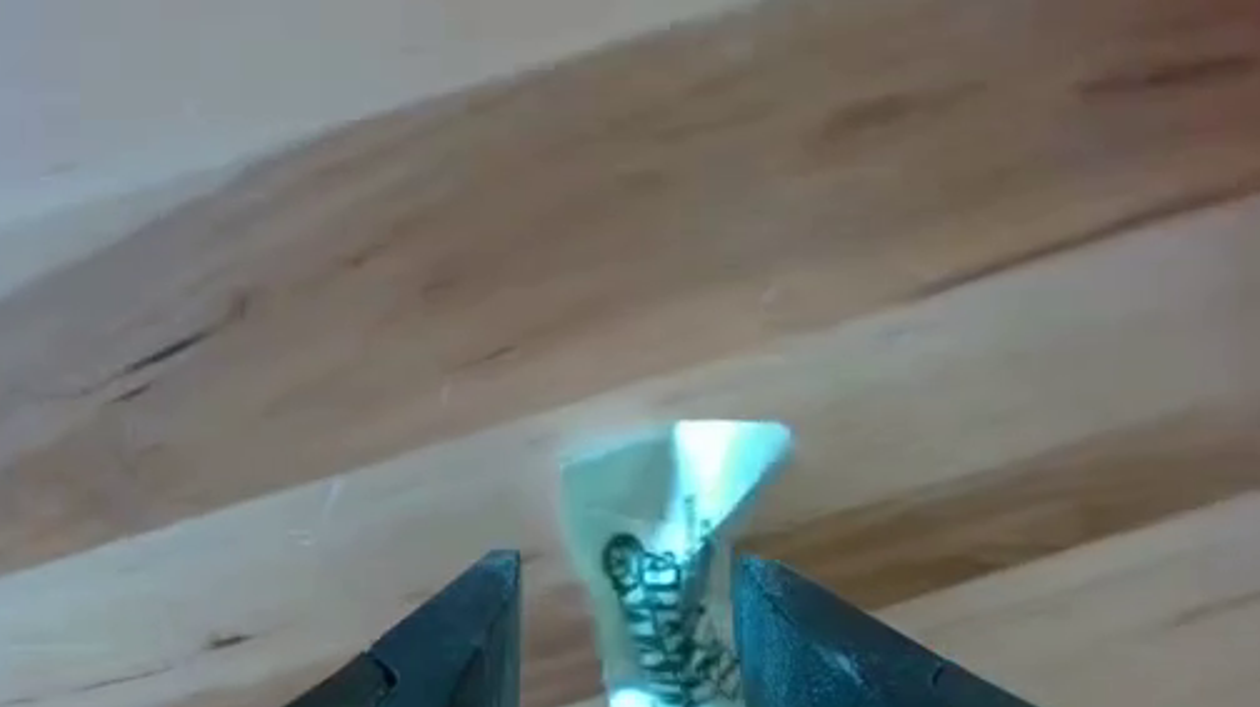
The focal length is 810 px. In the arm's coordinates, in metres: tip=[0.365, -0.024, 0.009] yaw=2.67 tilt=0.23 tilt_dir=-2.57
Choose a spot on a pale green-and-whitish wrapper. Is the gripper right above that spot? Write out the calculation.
Pale green-and-whitish wrapper: at (656, 495)
Spot straight below the gripper: (632, 585)
Gap right in the image ≈ 0.003 m
Gap up in the image ≈ 0.013 m
Image right, in the arm's axes = (cos(yaw), sin(yaw)) = (cos(2.67), sin(2.67)) = (-0.891, 0.454)
Image up, in the arm's axes = (-sin(yaw), cos(yaw)) = (-0.454, -0.891)
Move = gap right × image right + gap up × image up = 0.003 × (-0.891, 0.454) + 0.013 × (-0.454, -0.891) = (-0.009, -0.010) m
Target = tip + move = (0.365, -0.024) + (-0.009, -0.010) = (0.356, -0.034) m
Distance to move = √((-0.009)² + (-0.010)²) = 0.013 m
Lined up (within 0.02 m)? 0.013 < 0.02, so yes
